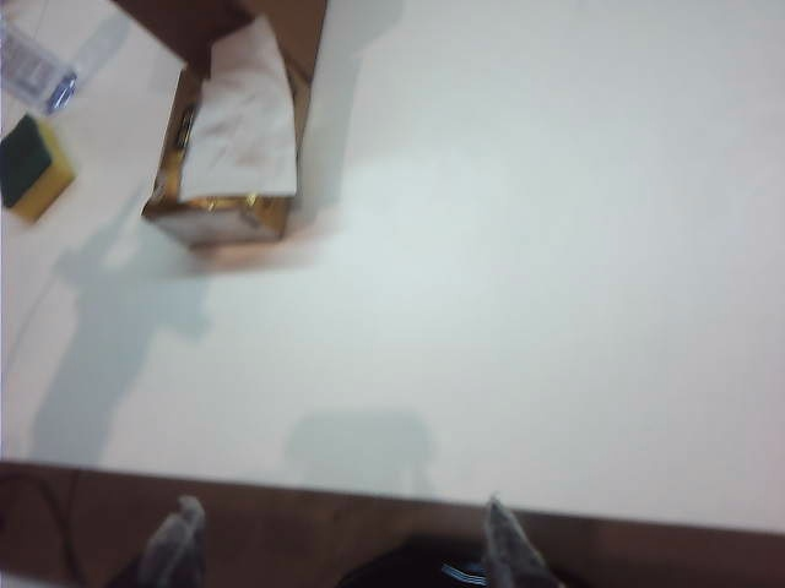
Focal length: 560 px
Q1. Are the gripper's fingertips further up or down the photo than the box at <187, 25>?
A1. down

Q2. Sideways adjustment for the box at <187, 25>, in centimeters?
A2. left: 16.0 centimeters

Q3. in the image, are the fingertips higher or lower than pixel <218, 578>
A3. higher

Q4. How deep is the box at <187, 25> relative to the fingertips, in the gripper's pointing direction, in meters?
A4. 0.402 meters

